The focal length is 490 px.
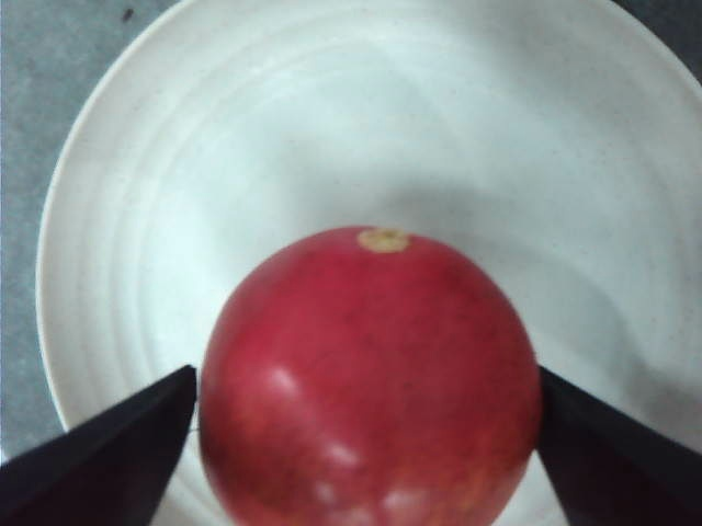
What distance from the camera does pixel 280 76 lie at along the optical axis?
0.493 feet

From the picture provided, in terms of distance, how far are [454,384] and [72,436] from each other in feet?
0.22

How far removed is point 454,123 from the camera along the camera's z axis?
0.469ft

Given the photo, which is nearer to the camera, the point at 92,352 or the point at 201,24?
the point at 201,24

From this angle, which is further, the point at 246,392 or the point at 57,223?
the point at 57,223

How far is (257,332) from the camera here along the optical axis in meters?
0.09

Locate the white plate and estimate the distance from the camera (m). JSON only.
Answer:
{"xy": [221, 132], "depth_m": 0.152}

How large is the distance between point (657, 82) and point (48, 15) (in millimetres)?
184

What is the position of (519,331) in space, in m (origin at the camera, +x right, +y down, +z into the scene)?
(0.031, 0.014, 0.097)

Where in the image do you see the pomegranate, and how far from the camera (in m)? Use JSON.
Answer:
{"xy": [368, 384], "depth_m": 0.081}

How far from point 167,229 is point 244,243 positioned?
0.96 inches

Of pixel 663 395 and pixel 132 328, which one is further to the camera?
pixel 132 328

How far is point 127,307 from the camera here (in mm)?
162

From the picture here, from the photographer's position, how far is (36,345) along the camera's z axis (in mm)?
180

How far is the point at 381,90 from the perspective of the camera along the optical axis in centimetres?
14.6

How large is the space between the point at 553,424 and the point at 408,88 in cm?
9.7

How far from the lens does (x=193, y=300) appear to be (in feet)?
0.53

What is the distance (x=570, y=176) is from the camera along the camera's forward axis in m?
0.14

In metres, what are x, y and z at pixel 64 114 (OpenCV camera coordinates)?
(-0.098, -0.049, 0.165)
